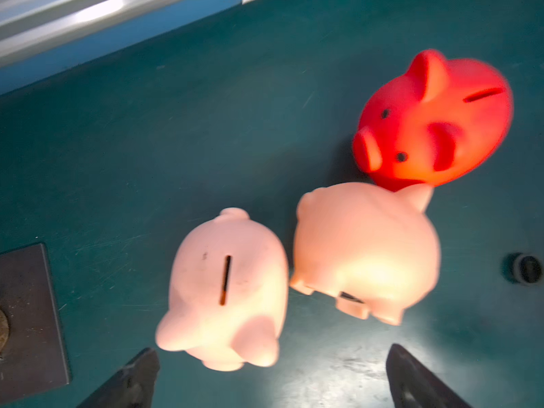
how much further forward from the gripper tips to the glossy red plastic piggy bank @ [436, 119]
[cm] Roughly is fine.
12cm.

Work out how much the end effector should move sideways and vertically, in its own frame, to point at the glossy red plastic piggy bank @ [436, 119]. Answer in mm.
123mm to the right, 69mm up.

